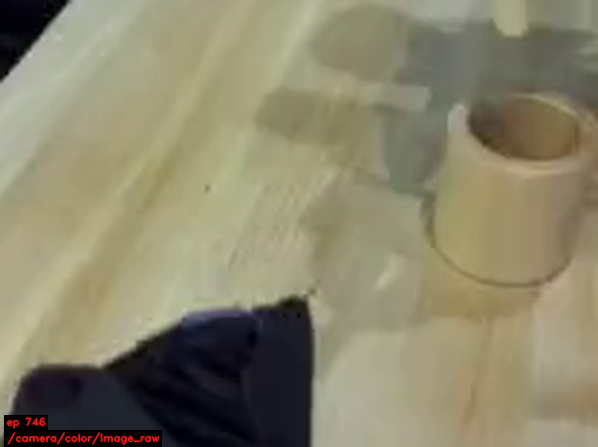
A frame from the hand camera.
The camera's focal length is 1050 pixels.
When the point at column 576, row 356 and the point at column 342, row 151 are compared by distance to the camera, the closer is the point at column 576, row 356.
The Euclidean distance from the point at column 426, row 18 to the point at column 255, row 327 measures 44.8 centimeters.
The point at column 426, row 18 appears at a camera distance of 57.9 centimeters.
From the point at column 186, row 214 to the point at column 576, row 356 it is 17.2 centimeters.
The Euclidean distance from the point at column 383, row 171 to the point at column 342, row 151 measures 2.3 centimeters.
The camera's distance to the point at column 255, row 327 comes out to 15.5 centimeters.
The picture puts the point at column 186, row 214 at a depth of 45.1 centimeters.
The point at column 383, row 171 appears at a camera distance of 47.6 centimeters.
